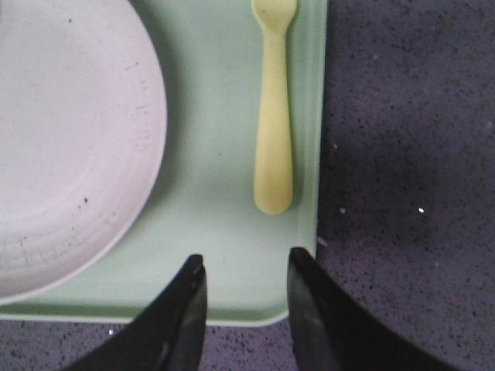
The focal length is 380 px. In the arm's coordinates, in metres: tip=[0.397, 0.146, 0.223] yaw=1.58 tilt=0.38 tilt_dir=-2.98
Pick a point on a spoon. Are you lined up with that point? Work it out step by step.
Spoon: pixel (274, 15)
Where the gripper would land: (264, 234)
Offset right in the picture ~ 0.008 m
Offset up in the picture ~ 0.124 m
Picture right, in the arm's axes = (cos(yaw), sin(yaw)) = (cos(1.58), sin(1.58)) = (-0.009, 1.000)
Picture up, in the arm's axes = (-sin(yaw), cos(yaw)) = (-1.000, -0.009)
Move = offset right * picture right + offset up * picture up = 0.008 * (-0.009, 1.000) + 0.124 * (-1.000, -0.009) = (-0.124, 0.007) m
New position = tip + move = (0.397, 0.146) + (-0.124, 0.007) = (0.273, 0.153) m
Length of the move = sqrt((-0.124)**2 + 0.007**2) = 0.124 m
Lined up (within 0.02 m)? 0.124 >= 0.02, so no
